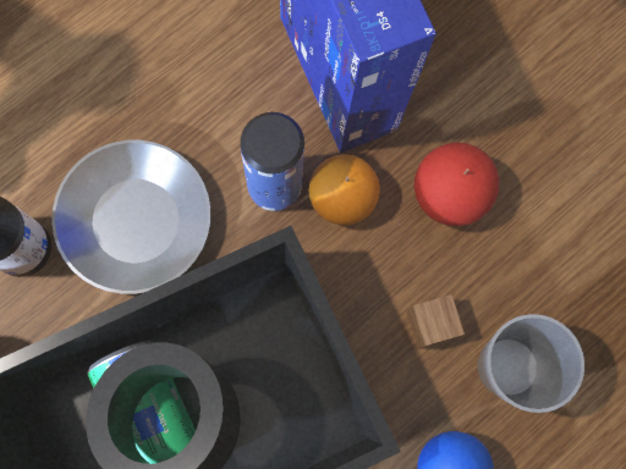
The distance between the lens and the cup @ [532, 363] is 28.9 inches.
The scene depth at the point at [297, 420] is 28.2 inches.
Between the plate @ [131, 216] and the cup @ [532, 363], the distance is 16.1 inches.
Between the point at [9, 462] and the point at [175, 230], the one more in the foreground is the point at [9, 462].
Between the point at [9, 462] and the point at [175, 230], the distance is 10.1 inches.
The point at [169, 76] appears at a camera distance of 31.0 inches.
